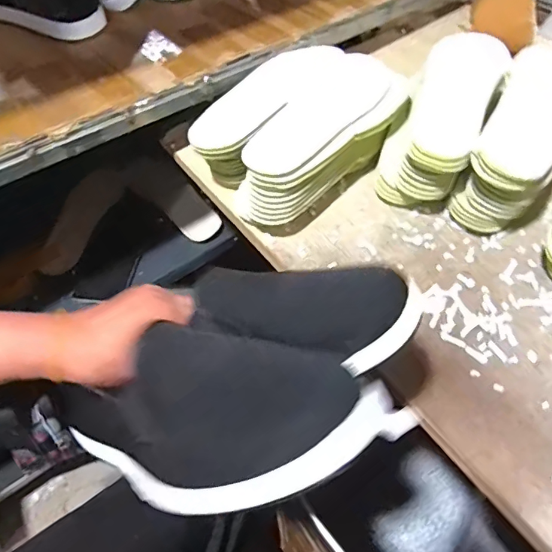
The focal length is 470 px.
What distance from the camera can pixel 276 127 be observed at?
502 mm

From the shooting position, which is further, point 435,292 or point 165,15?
point 165,15

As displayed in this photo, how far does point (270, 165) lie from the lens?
471 millimetres

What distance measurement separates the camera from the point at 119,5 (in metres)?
0.633

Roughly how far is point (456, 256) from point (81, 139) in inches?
16.40

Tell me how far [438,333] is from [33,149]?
441mm

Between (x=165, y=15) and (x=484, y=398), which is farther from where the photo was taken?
(x=165, y=15)

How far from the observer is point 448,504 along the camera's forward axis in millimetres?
786

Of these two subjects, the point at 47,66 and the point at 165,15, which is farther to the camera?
the point at 165,15

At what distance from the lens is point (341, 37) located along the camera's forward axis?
65.8 cm

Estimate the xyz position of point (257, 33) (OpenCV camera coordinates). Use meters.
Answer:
(-0.024, -0.313, 0.603)

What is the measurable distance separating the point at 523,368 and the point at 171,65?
0.503m

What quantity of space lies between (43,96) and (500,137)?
19.39 inches

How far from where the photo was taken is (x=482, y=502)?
779mm

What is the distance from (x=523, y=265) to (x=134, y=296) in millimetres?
384

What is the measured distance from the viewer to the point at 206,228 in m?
0.784

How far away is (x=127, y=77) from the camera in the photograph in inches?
21.41

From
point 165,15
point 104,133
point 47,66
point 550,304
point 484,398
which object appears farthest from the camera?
point 165,15

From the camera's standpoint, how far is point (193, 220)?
2.623ft

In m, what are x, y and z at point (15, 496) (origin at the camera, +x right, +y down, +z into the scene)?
(-0.486, 0.411, 0.881)

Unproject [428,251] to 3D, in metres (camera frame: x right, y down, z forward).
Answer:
(0.160, -0.026, 0.491)

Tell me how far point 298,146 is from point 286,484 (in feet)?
1.180

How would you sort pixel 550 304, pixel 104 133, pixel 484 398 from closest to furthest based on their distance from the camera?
pixel 484 398 < pixel 550 304 < pixel 104 133
